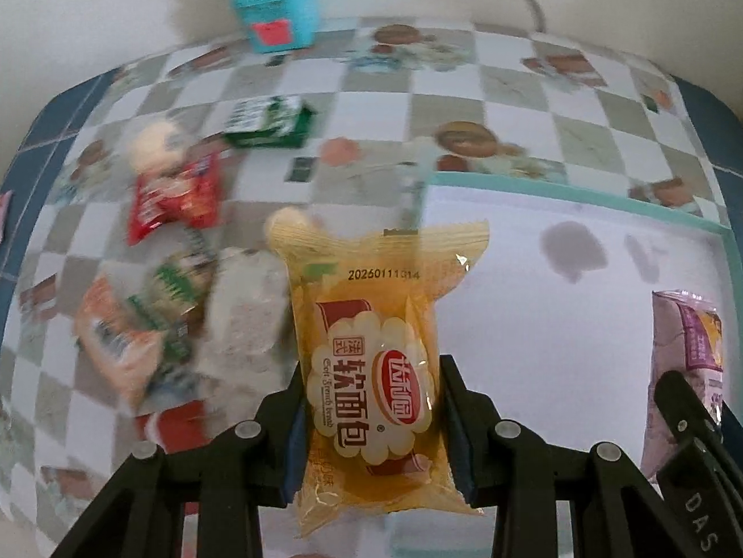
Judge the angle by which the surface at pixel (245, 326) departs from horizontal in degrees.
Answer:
11
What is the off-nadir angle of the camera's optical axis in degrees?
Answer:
20
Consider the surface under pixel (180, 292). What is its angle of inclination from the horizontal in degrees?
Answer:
2
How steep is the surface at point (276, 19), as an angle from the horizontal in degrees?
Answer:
82
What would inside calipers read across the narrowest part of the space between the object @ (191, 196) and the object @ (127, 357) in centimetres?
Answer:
3.3
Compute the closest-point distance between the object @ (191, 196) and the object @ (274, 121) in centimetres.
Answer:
1.7
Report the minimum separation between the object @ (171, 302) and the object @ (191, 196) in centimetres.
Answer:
1.9
